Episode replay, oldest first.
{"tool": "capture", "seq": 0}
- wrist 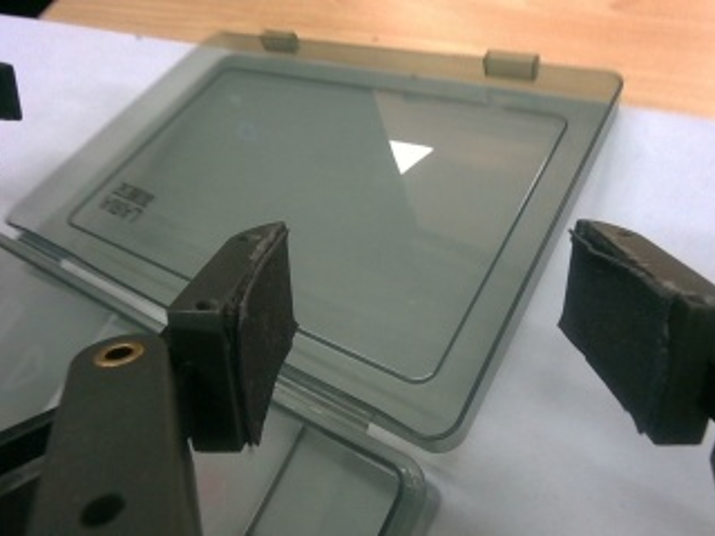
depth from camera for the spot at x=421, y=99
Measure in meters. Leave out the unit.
0.198
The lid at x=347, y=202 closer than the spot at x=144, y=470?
no
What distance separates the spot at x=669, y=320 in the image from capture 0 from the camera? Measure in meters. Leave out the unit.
0.068
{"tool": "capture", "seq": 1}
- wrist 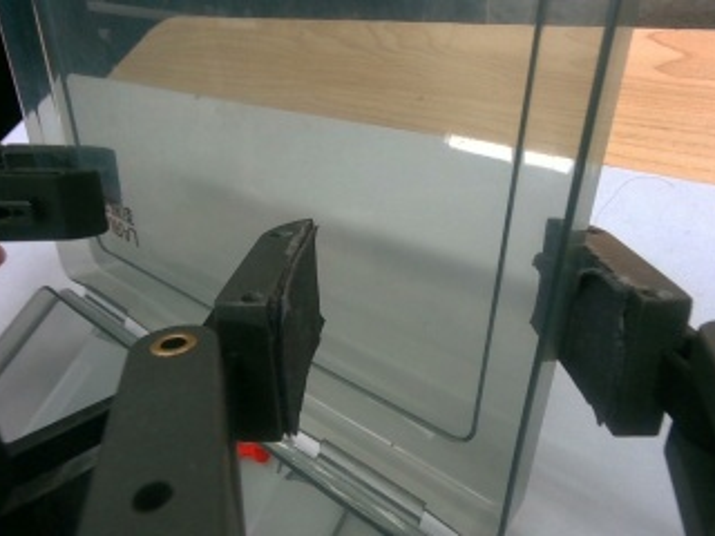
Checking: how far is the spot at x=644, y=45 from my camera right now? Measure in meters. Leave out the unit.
0.218
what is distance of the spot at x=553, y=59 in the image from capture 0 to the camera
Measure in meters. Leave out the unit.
0.210
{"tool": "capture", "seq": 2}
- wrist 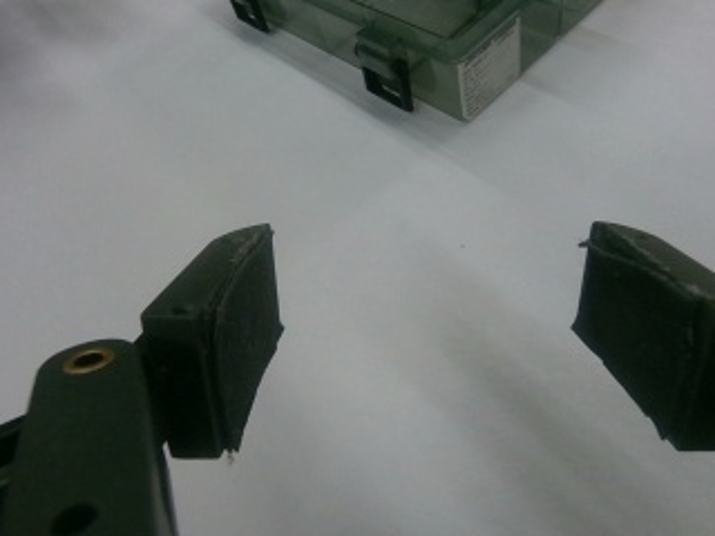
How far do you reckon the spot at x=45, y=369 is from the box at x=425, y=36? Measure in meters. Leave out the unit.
0.160
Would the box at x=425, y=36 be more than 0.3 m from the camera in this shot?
no
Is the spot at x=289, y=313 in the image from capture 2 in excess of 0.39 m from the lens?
no
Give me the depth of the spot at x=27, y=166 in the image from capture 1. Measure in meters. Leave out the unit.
0.200
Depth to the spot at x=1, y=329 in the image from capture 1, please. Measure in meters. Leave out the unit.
0.285
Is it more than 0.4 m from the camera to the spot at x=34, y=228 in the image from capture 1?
no
